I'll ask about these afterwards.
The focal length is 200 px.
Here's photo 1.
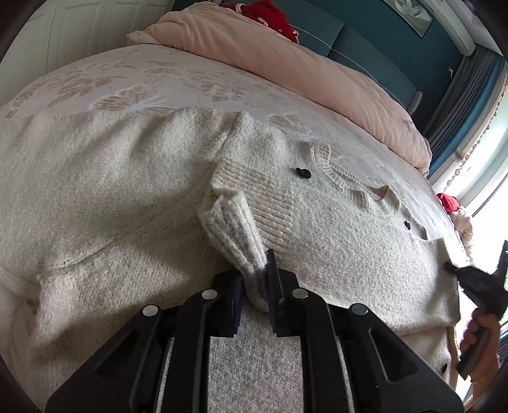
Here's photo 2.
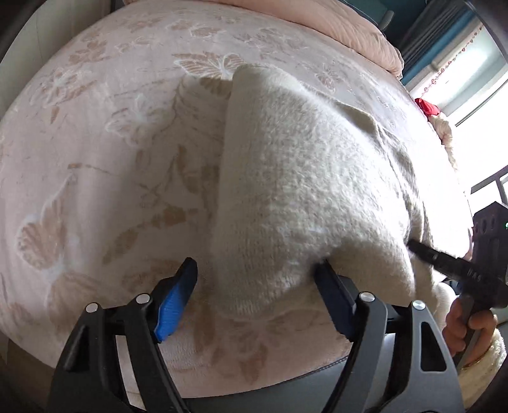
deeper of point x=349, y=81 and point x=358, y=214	Point x=349, y=81.
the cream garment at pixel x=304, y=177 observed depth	11.4 centimetres.
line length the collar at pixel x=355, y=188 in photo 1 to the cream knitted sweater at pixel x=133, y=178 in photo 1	26.8 centimetres.
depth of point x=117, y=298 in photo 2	10.1 centimetres.
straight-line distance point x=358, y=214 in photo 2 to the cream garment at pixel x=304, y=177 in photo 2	4.2 centimetres.
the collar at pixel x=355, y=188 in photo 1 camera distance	25.2 centimetres.
